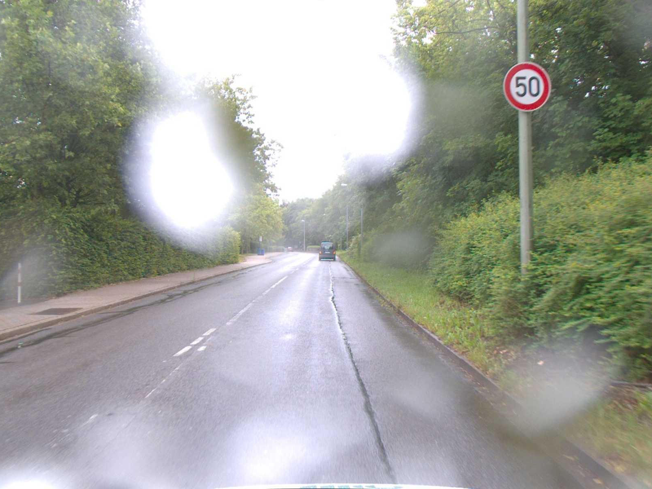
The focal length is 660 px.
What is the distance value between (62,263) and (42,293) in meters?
0.96

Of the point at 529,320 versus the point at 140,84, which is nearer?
the point at 529,320

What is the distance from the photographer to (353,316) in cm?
1398

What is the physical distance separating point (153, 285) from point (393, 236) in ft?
39.0

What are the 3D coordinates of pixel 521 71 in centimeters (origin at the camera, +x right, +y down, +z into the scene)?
(244, -206, 823)

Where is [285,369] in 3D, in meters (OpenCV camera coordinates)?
(-0.50, 1.48, 8.14)

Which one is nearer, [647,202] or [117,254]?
[647,202]

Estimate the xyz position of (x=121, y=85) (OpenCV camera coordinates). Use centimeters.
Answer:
(-680, -504, 2173)

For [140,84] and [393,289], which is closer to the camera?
[393,289]

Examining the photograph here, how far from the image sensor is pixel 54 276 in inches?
727

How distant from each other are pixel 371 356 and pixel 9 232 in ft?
44.3

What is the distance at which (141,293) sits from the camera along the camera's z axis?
801 inches

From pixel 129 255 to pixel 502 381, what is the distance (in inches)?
817

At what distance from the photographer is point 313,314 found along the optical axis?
46.9ft

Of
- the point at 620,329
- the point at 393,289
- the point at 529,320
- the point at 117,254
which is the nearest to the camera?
the point at 620,329

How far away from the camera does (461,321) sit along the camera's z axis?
10638mm

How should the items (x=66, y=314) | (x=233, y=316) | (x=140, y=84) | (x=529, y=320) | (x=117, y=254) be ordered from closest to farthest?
(x=529, y=320) → (x=233, y=316) → (x=66, y=314) → (x=140, y=84) → (x=117, y=254)

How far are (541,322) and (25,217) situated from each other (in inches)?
616

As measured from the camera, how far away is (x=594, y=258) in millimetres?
6773

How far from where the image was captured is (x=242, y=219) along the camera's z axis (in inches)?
3074

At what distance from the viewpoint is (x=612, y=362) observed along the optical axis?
629 cm

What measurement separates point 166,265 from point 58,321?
683 inches

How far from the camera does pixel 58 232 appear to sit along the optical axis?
18.4m
